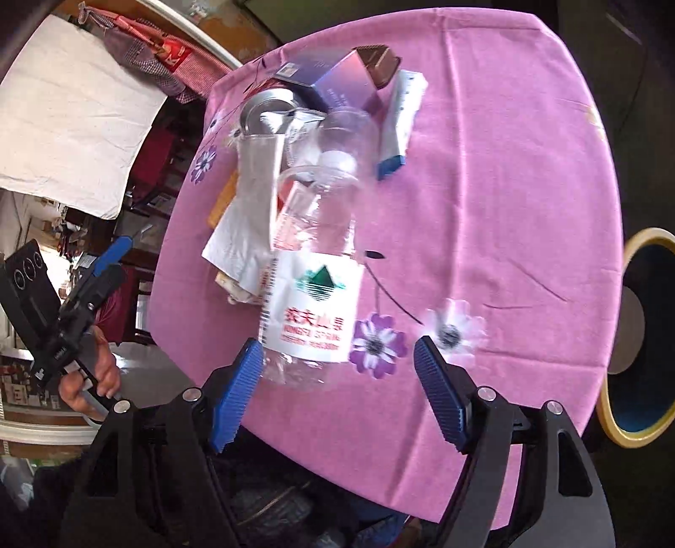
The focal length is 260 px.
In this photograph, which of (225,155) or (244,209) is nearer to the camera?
(244,209)

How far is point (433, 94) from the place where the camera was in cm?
19.9

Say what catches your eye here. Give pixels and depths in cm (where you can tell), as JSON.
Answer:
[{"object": "clear plastic bottle", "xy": [312, 295]}, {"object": "blue-and-white packet", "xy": [399, 122], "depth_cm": 18.2}]

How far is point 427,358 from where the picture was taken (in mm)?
99

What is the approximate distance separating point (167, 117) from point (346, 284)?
205.6 centimetres

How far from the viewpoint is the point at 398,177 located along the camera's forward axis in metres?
0.204

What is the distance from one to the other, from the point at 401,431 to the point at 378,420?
2.0cm

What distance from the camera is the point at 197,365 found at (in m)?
0.289

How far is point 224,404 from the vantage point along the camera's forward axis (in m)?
0.073

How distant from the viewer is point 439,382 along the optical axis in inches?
3.32

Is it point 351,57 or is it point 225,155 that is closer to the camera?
point 351,57

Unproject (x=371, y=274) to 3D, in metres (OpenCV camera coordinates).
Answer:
(0.028, -0.003, 0.202)

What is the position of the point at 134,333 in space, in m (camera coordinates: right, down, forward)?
(-1.294, 0.362, 1.287)

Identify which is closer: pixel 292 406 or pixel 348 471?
pixel 348 471

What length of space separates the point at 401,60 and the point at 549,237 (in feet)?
0.847

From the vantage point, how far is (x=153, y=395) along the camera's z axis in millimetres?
1682

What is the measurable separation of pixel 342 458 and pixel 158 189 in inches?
67.65

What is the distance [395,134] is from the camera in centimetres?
18.4
